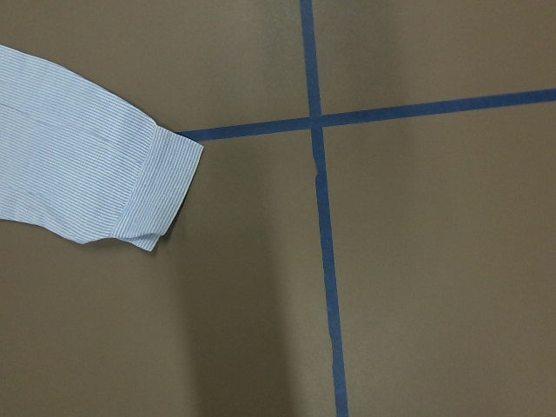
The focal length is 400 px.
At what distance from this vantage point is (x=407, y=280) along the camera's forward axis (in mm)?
333

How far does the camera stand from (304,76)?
336 millimetres

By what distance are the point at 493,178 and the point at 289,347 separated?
0.218 meters

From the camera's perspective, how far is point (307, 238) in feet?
1.111

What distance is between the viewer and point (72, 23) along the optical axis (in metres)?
0.356

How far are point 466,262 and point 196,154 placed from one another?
242 mm

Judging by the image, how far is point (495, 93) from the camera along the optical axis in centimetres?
32.2

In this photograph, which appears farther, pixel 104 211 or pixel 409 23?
pixel 104 211

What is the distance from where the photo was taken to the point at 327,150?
1.103ft

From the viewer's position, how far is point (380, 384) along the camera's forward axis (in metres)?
0.337

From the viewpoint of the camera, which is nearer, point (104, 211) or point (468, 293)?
point (468, 293)

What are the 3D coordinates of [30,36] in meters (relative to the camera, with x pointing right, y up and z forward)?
(-0.224, 0.154, 0.360)

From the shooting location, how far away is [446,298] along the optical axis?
12.99 inches

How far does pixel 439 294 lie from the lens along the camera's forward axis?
0.330m

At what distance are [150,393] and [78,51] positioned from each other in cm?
31.0

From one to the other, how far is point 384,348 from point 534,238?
151 mm

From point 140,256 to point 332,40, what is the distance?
0.811ft

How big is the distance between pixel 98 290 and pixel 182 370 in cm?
10.3

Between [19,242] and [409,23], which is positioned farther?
[19,242]

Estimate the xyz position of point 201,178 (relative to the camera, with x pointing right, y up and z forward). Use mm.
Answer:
(-67, 25, 347)

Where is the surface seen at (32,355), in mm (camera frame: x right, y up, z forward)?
(-224, -135, 364)
